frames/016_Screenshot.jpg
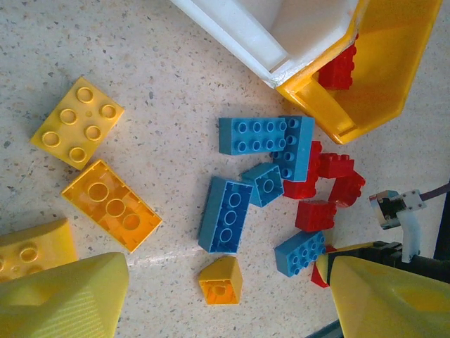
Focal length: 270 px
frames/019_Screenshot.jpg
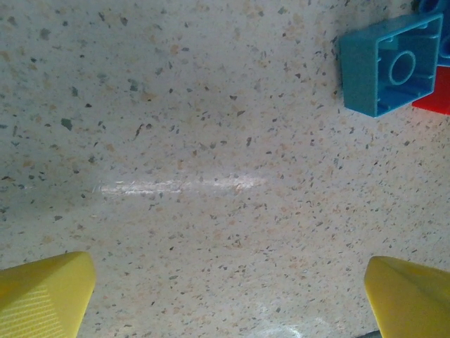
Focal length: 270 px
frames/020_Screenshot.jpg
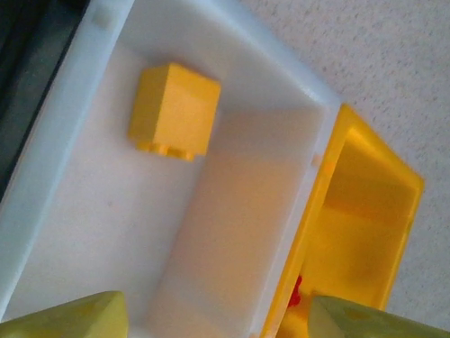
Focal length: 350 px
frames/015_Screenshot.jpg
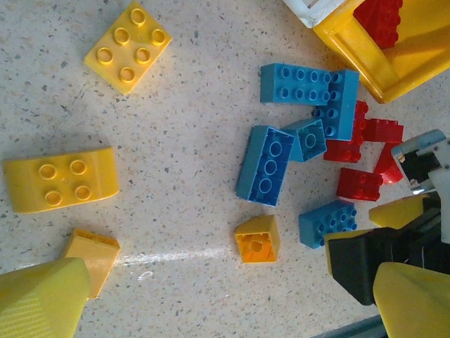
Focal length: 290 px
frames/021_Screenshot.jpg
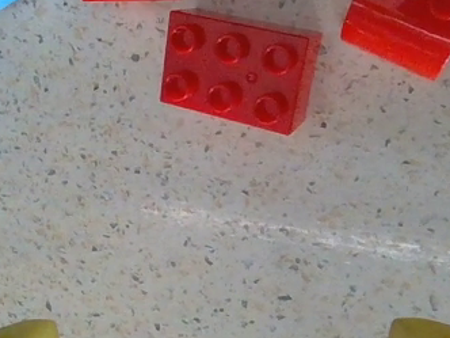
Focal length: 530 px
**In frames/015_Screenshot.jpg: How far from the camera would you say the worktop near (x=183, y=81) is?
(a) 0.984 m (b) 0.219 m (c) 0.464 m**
b

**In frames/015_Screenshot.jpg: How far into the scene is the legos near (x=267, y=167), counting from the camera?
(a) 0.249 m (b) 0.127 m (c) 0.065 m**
a

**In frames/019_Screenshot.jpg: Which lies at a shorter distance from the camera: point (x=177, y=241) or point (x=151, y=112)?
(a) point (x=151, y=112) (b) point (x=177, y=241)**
a

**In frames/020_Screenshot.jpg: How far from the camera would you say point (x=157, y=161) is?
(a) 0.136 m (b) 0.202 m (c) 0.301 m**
b

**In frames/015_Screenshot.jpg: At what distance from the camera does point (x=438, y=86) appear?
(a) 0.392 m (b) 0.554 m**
a

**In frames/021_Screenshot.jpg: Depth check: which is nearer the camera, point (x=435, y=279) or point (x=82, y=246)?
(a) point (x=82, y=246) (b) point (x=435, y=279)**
b

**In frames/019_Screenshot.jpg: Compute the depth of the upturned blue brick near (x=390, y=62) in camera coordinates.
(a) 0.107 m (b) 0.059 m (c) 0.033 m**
a

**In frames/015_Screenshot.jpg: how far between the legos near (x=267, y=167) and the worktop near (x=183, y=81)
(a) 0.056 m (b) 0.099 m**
b

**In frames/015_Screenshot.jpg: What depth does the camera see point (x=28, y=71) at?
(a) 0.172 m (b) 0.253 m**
a

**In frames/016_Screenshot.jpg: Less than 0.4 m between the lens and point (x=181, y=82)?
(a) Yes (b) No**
a

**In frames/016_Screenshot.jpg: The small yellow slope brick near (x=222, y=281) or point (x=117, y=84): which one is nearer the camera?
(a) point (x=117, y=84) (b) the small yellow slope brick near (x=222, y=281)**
a

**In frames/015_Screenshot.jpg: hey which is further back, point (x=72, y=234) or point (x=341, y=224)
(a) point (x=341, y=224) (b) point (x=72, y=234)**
a

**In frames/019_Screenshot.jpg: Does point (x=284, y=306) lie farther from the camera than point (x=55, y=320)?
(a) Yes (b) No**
a

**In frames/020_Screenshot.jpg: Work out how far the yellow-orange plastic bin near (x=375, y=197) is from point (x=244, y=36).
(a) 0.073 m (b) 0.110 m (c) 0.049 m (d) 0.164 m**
d

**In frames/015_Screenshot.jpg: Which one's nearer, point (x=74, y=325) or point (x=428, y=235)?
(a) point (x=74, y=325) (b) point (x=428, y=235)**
a

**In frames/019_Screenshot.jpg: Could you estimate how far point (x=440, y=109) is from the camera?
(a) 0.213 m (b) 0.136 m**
b

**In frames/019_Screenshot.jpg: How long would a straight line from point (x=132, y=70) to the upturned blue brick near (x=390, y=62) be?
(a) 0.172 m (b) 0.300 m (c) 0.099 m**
c

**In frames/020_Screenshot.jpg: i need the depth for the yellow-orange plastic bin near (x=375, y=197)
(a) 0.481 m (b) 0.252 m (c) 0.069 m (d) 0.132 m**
b

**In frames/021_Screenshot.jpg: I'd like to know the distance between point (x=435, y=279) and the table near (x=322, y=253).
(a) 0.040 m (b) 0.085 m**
a

